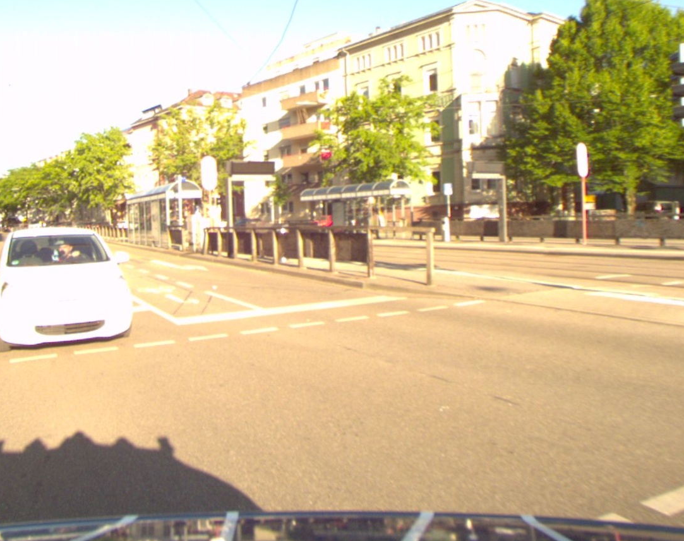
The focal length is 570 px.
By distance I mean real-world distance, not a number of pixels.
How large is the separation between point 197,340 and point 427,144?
40509mm

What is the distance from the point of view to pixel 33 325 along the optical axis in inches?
235

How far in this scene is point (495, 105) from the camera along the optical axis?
43.7 meters

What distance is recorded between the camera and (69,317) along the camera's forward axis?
6.18m

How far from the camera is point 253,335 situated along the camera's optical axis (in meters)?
7.88

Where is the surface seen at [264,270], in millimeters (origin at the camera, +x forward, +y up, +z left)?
(15146, 10, 2173)

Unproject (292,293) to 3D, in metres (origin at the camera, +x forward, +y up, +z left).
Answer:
(11.82, -0.45, 1.12)

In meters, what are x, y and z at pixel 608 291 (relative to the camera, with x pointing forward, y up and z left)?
(11.67, -0.32, -4.66)

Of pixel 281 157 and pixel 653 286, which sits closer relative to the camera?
pixel 653 286

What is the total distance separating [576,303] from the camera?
32.7ft

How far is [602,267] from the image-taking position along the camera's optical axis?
1647 centimetres

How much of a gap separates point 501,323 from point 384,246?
18.5 metres

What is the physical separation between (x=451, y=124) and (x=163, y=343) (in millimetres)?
40078

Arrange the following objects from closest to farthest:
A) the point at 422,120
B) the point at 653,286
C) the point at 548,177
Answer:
the point at 653,286
the point at 548,177
the point at 422,120

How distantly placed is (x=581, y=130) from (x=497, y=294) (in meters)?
27.5

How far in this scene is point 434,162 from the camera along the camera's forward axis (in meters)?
45.6

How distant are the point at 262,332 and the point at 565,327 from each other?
396 centimetres

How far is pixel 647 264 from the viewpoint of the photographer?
17093mm

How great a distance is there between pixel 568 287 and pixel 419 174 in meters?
32.7

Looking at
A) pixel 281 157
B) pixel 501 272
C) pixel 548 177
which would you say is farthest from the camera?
pixel 281 157

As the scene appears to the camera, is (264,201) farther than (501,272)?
Yes

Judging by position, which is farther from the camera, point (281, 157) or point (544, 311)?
point (281, 157)

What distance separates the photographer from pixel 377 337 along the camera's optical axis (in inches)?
304
